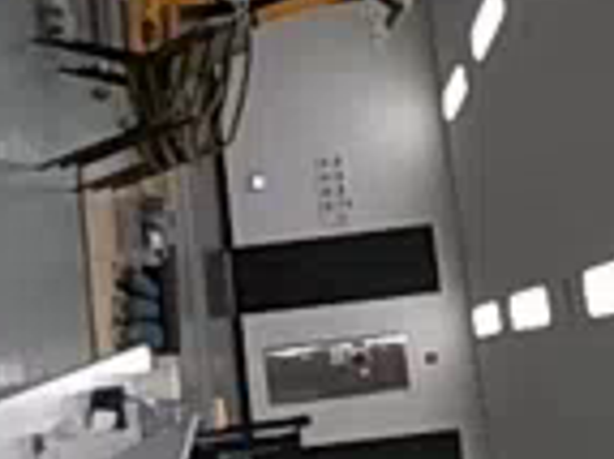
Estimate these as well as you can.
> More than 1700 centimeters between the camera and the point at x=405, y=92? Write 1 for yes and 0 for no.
0
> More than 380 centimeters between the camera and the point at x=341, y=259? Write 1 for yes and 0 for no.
1
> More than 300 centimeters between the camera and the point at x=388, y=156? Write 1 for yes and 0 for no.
1
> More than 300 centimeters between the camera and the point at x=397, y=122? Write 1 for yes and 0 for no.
1
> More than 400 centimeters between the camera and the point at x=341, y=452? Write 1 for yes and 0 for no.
1
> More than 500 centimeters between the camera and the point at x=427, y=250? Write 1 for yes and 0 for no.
1
